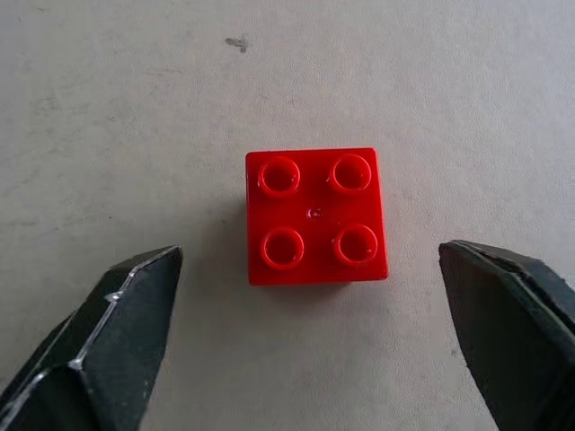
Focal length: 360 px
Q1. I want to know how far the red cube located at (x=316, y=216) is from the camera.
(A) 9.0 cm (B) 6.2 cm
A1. A

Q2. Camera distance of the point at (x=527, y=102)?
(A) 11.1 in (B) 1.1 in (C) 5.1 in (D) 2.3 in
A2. C

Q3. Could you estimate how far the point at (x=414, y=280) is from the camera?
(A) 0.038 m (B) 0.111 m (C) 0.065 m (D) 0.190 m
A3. B

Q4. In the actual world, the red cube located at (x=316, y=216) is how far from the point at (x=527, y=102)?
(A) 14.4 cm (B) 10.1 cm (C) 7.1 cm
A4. B

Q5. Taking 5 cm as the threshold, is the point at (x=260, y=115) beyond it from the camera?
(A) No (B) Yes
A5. B

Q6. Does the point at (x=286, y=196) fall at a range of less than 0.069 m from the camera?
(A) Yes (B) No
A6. B

